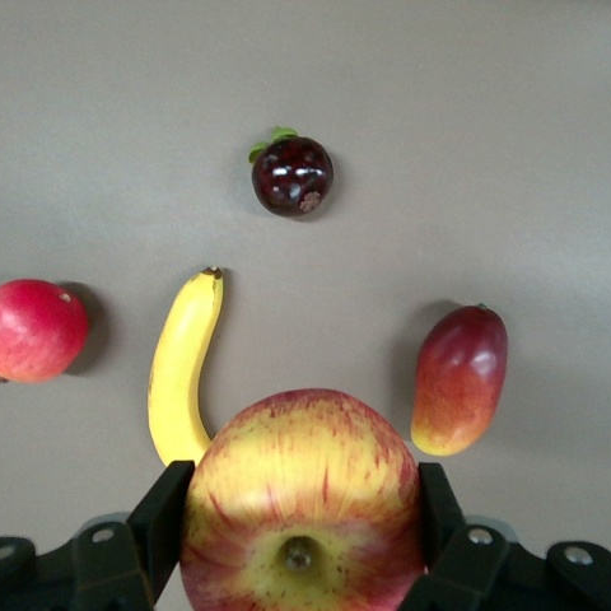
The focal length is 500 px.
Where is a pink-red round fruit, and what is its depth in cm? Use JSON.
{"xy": [28, 331], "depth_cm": 34.9}
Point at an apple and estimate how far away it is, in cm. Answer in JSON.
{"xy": [303, 500], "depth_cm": 12.1}
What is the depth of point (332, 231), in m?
0.403
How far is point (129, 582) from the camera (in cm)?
8.8
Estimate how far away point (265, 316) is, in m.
0.413
